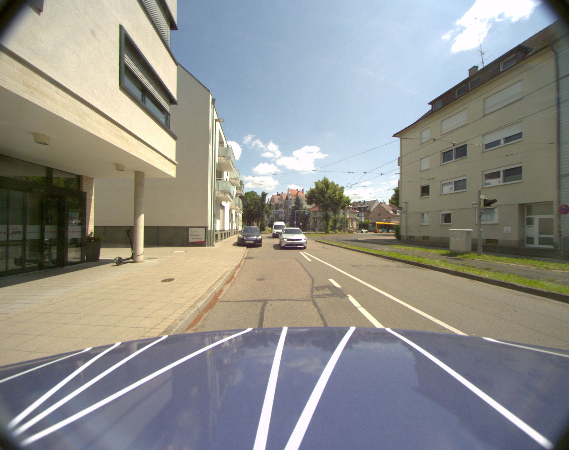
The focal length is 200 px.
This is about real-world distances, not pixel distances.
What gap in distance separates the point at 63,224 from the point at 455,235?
16930mm

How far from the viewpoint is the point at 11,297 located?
4044 millimetres

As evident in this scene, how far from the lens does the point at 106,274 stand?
6.08 m

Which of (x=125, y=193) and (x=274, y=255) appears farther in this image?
(x=125, y=193)

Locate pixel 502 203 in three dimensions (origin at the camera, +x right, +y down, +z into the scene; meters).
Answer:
(16.77, -1.80, 15.47)

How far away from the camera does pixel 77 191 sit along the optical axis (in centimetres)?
774

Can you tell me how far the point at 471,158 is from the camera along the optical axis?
57.3 ft

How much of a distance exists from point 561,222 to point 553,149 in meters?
4.79

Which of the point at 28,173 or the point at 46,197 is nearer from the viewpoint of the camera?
the point at 46,197

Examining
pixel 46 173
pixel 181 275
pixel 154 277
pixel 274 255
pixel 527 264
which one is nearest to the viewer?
pixel 154 277

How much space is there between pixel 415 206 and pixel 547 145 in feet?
34.5

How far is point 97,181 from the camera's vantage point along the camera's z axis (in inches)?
323

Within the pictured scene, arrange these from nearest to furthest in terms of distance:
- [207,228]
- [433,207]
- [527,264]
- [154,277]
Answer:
[154,277] < [527,264] < [207,228] < [433,207]

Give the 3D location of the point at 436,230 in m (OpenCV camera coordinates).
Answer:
(15.53, 0.37, 20.64)

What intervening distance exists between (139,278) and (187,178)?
9.63 metres

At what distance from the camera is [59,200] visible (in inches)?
241

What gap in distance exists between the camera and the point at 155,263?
7.97m

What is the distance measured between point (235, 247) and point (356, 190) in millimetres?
16967

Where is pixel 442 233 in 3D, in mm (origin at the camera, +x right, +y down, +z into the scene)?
(15677, 585, 19977)

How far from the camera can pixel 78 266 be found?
23.6 ft

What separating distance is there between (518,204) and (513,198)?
0.56 metres

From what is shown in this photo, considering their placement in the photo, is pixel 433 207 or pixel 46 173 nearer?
pixel 46 173

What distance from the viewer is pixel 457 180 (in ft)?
61.4
